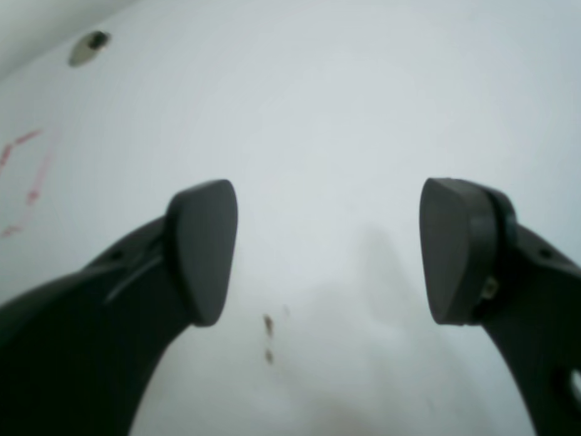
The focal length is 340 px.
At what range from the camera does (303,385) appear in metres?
0.153

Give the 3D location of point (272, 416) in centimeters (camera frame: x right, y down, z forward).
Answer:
(-0.7, 8.9, 15.4)

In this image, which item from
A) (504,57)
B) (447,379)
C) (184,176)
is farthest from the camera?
(184,176)

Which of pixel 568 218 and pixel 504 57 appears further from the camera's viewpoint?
pixel 504 57

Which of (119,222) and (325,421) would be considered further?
(119,222)

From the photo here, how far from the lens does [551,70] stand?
16.8 cm

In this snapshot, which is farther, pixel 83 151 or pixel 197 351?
pixel 83 151

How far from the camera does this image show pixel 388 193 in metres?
0.182

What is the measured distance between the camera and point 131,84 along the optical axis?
357mm

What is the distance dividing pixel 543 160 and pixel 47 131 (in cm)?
44.6

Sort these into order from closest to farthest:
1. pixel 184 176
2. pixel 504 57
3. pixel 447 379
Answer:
1. pixel 447 379
2. pixel 504 57
3. pixel 184 176

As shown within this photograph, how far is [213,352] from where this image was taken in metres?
0.184

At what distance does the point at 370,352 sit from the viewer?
0.146 m

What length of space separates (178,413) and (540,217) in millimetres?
198

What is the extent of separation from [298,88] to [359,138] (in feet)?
0.232

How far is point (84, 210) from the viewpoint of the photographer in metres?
0.286

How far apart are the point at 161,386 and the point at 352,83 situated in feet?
0.710

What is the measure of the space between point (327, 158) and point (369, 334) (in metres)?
0.109

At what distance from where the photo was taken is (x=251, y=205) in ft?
0.722

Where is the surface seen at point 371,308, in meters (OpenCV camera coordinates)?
(0.038, 0.043, 0.156)

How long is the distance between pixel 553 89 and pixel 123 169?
0.301 meters

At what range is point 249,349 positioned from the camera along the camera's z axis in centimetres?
17.4

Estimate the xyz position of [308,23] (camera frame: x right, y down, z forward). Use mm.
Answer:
(15, -156, 275)
